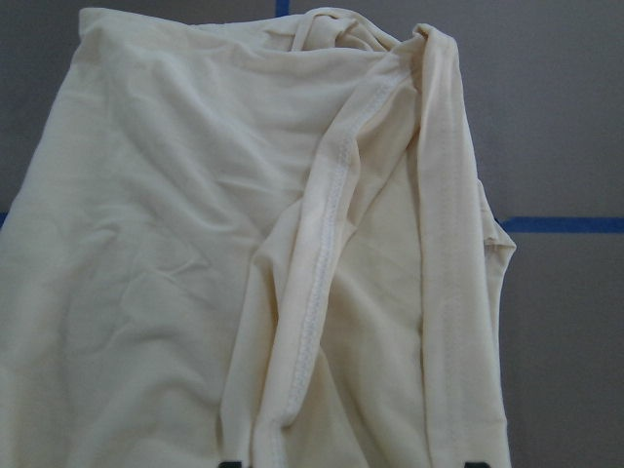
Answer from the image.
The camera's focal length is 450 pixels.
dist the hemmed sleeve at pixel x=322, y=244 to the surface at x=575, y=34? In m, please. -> roughly 0.247 meters
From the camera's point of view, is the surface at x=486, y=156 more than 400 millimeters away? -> Nope.
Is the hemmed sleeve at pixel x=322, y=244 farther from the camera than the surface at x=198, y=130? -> Nope.
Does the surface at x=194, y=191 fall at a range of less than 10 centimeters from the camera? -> Nope.
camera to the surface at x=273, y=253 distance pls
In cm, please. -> Approximately 23.5 centimeters.
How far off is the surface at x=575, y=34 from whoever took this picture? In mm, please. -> Looks like 317 millimeters.
